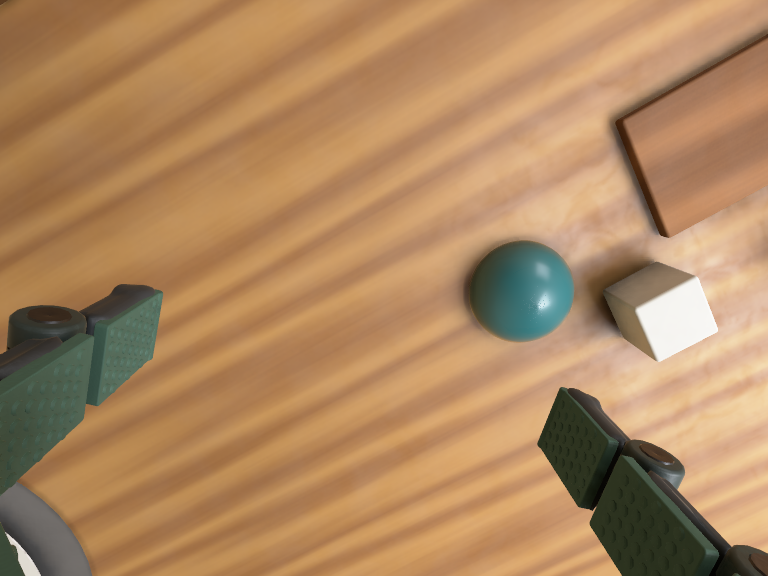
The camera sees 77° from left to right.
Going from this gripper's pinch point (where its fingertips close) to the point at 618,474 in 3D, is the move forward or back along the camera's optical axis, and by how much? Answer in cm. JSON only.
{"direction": "back", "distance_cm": 3.5}

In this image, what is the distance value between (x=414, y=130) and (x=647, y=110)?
200mm

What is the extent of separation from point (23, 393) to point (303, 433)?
0.428 m

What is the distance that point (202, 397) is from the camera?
1.592 ft

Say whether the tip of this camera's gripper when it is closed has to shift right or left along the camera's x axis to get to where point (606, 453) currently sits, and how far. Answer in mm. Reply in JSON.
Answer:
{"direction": "right", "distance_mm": 72}

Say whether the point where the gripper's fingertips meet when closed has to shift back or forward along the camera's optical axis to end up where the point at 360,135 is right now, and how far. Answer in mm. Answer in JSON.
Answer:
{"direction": "forward", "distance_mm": 257}

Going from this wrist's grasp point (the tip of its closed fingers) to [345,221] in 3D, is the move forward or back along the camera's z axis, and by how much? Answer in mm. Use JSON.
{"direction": "forward", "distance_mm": 277}

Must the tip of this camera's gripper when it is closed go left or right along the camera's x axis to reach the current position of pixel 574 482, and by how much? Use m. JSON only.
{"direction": "right", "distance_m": 0.067}

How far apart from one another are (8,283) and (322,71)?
0.343 meters

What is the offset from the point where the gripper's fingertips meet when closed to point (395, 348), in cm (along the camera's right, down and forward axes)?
(1.9, 3.1, 31.4)

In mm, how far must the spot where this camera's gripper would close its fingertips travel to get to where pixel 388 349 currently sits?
316

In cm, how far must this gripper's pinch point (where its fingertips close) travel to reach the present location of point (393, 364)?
32.3

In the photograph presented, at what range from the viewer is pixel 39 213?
0.429m

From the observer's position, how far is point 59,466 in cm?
49.8

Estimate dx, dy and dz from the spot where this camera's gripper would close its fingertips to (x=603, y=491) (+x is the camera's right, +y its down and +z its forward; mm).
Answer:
(70, 29, -30)

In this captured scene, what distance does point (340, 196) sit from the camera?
438 mm

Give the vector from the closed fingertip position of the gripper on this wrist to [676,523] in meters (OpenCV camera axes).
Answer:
(0.074, 0.025, -0.057)

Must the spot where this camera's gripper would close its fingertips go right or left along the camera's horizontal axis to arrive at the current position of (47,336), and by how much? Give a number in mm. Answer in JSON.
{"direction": "left", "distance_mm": 71}

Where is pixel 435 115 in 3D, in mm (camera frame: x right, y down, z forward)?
(45, -150, 424)

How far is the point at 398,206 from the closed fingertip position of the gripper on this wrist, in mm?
295
